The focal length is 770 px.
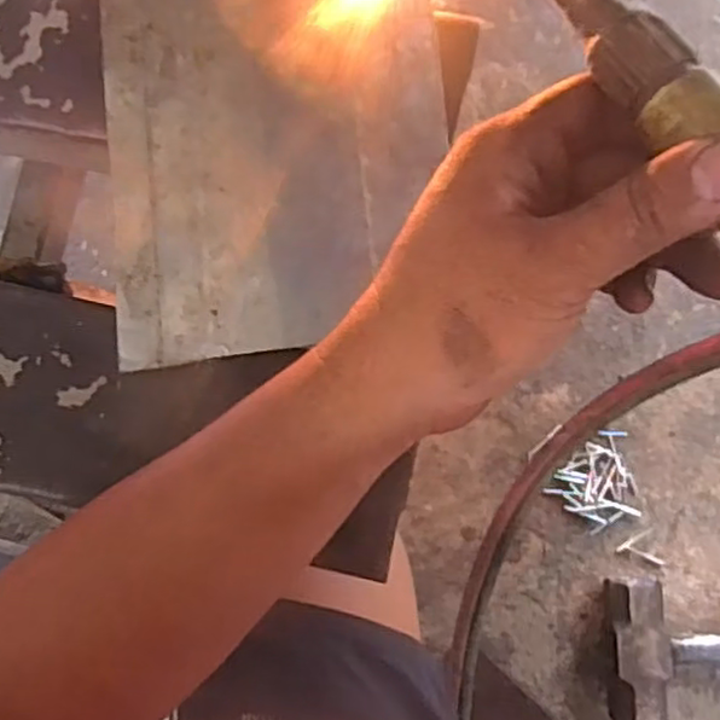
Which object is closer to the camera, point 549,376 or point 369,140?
point 369,140

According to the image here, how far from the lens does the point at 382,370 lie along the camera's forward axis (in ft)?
0.872

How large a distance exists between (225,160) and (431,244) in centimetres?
14.7

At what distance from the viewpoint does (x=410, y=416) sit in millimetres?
273

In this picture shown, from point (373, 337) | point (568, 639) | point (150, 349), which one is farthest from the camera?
point (568, 639)

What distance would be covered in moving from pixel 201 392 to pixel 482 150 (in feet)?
0.547

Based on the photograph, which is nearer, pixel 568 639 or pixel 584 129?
pixel 584 129

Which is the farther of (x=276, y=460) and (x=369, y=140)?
(x=369, y=140)

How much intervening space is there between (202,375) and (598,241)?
186 mm

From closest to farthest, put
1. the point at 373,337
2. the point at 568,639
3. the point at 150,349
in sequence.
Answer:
the point at 373,337, the point at 150,349, the point at 568,639

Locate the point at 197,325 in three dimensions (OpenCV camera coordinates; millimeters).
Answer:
(-75, -16, 350)

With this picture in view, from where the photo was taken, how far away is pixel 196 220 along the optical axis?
1.176ft

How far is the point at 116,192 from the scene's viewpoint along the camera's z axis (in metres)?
0.364

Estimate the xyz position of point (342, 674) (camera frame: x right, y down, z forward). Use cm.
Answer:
(-1.1, 18.1, 43.9)

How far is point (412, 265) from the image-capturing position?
265mm

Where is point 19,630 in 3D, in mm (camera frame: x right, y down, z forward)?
(-130, 103, 280)

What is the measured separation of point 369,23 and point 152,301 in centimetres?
16.8

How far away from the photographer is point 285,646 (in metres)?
0.430

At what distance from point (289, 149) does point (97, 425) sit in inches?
6.26

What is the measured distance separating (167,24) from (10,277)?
0.148 m

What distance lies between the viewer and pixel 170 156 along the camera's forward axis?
365mm

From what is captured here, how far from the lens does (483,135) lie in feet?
0.874

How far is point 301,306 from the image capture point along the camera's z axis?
35.2 cm
